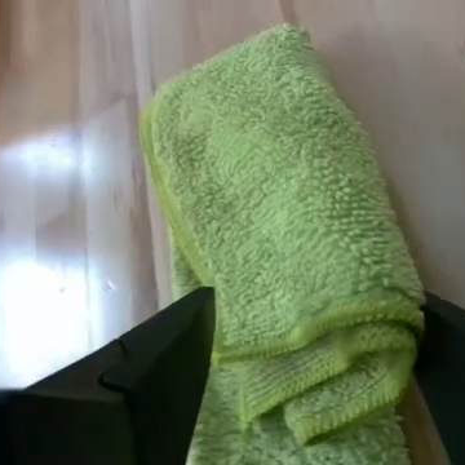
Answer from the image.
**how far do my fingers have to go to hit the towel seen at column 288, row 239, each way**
0.007m to the left; 0.018m up; 0.005m forward

